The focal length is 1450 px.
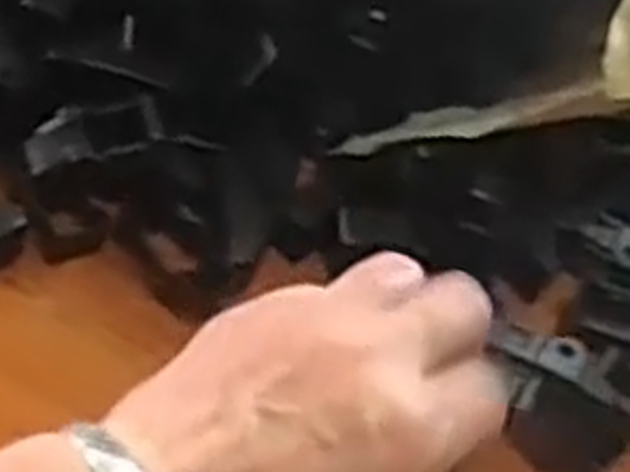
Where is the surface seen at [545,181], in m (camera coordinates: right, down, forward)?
(0.084, -0.020, 0.543)

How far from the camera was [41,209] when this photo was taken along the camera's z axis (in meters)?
0.493

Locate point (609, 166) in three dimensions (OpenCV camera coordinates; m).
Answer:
(0.108, -0.026, 0.548)

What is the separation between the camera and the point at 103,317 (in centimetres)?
49.2

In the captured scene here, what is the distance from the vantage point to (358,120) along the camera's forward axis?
21.43 inches

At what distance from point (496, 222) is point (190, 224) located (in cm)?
11.3

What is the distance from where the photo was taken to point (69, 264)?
1.656ft

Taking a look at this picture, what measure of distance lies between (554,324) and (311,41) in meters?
0.134

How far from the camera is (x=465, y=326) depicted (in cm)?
42.4

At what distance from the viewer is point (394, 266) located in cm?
43.5

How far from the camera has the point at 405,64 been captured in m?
0.549

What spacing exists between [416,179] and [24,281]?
140 millimetres

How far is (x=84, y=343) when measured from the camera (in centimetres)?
48.4

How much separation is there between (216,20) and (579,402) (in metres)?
0.183

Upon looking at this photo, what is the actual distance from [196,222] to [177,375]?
11.7 cm

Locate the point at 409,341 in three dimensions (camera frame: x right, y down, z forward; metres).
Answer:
(0.026, 0.029, 0.411)

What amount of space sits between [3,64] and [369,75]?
0.136 m

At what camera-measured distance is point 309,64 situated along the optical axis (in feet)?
1.746
